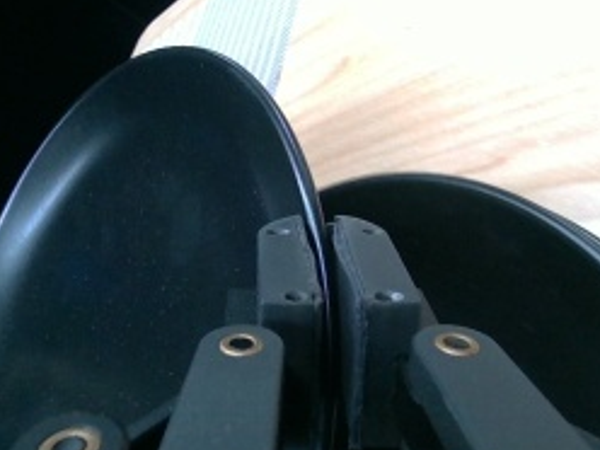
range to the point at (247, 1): 43.9 cm
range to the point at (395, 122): 24.3 cm
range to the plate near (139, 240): 19.2 cm
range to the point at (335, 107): 28.2 cm
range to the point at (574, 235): 12.5 cm
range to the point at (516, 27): 21.8 cm
